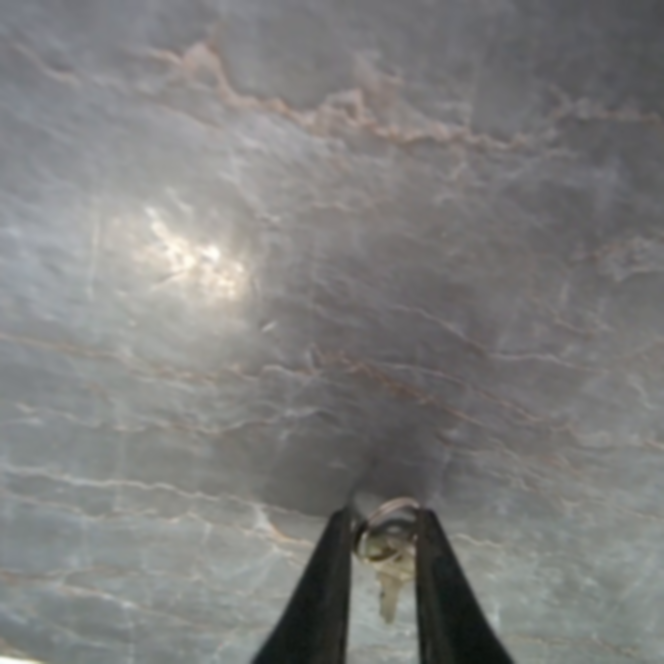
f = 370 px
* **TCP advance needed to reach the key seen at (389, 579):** 0.005 meters.
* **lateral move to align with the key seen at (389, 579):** 0.003 meters right.
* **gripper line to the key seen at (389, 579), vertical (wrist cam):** 0.028 meters down.
